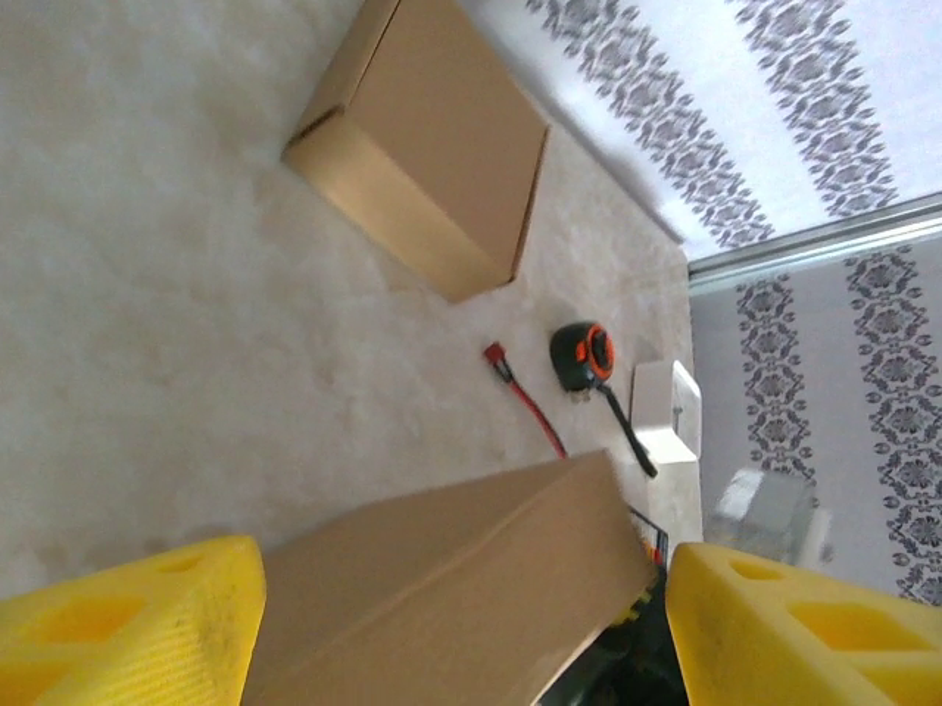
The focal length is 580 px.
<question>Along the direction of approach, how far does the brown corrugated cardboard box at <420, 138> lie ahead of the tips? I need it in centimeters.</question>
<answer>27.9</answer>
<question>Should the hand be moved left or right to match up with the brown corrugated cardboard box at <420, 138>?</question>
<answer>left</answer>
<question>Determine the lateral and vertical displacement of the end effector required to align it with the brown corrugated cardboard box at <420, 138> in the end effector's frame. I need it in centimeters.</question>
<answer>2.6 left; 4.0 up</answer>
